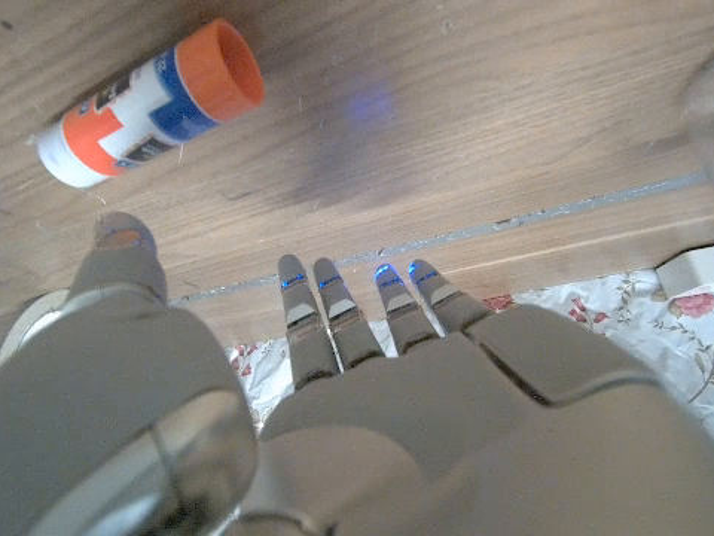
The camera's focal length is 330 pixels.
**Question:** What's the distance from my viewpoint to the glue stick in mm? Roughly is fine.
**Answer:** 113 millimetres

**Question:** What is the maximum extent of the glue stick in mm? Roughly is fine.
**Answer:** 98 millimetres

